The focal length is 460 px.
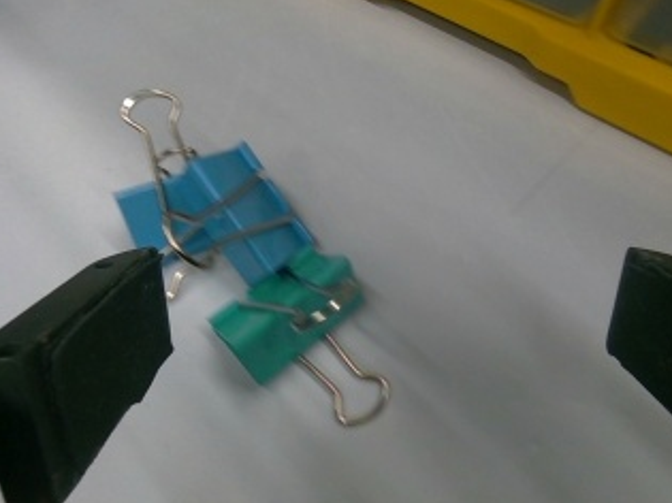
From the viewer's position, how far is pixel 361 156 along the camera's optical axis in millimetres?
190

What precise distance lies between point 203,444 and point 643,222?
169mm

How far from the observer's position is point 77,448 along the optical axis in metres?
0.066

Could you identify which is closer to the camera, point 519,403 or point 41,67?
point 519,403

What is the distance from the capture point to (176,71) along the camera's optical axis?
22.3 centimetres

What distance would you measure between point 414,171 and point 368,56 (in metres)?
0.077

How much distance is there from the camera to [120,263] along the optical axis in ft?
0.283

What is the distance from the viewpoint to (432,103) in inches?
8.10

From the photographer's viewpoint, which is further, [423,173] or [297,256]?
[423,173]

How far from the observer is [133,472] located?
128 mm

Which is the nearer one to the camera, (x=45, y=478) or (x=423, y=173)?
(x=45, y=478)

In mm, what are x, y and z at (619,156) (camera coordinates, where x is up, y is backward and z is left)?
(39, -185, -116)

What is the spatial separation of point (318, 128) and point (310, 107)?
0.046 feet

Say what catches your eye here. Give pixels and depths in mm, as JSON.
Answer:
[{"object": "green clip", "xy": [286, 320], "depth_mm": 140}, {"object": "blue clip", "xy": [208, 209], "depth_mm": 151}, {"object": "binder clips", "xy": [250, 276], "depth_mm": 152}]

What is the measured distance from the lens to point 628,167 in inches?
7.18

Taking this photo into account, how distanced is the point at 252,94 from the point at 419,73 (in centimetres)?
7.8

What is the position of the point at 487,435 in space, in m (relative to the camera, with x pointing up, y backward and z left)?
(-0.053, -0.131, -0.043)

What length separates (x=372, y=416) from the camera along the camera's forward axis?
135mm
